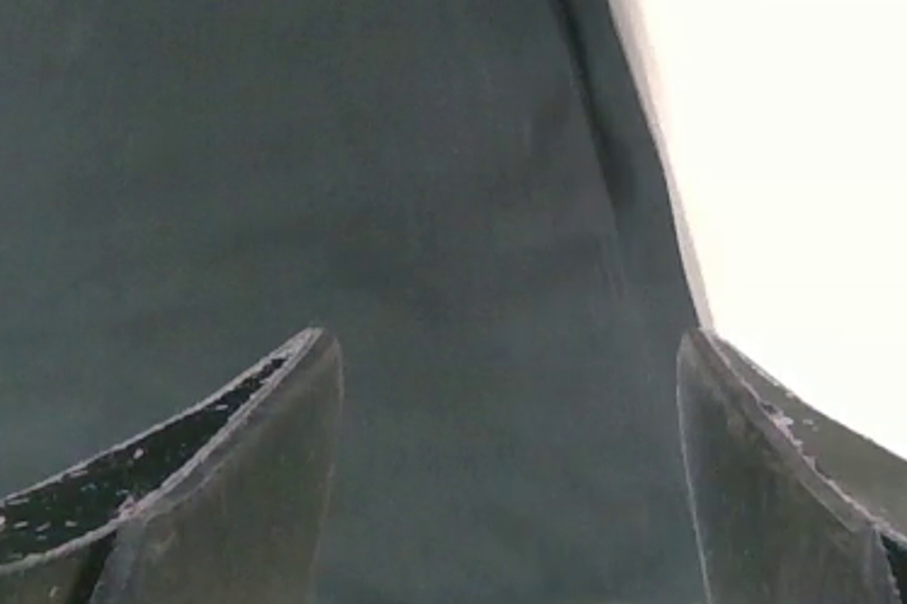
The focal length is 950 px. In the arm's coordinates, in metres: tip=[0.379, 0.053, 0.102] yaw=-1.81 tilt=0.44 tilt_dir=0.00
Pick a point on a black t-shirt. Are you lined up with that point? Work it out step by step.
Black t-shirt: at (170, 42)
Spot straight below the gripper: (551, 150)
Error right in the picture ≈ -0.090 m
Error up in the picture ≈ 0.023 m
Picture right, in the arm's axes = (cos(yaw), sin(yaw)) = (cos(-1.81), sin(-1.81)) = (-0.237, -0.972)
Picture up, in the arm's axes = (-sin(yaw), cos(yaw)) = (0.972, -0.237)
Move = error right × picture right + error up × picture up = -0.090 × (-0.237, -0.972) + 0.023 × (0.972, -0.237) = (0.044, 0.082) m
Target = tip + move = (0.379, 0.053) + (0.044, 0.082) = (0.423, 0.135) m
Length of the move = √(0.044² + 0.082²) = 0.093 m
Lined up (within 0.02 m)? 0.093 ≥ 0.02, so no
